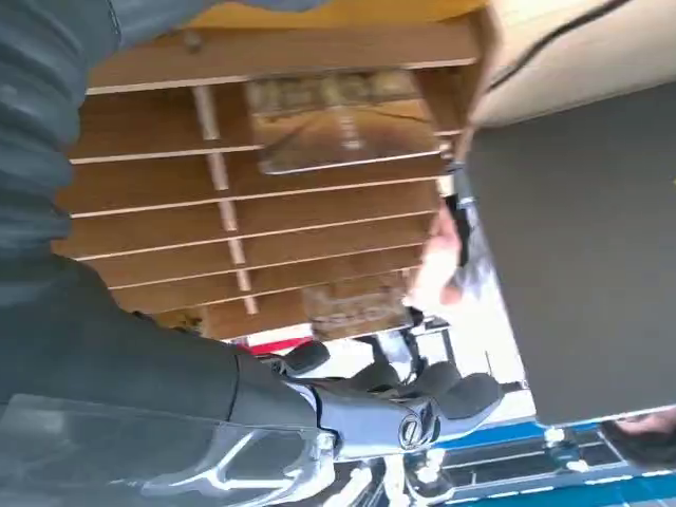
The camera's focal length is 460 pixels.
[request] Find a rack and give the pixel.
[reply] x=174, y=228
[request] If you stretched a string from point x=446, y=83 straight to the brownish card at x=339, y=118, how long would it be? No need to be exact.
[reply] 69 mm
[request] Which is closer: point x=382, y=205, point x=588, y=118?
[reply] Point x=382, y=205
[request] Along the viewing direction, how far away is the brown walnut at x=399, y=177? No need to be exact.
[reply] Not visible
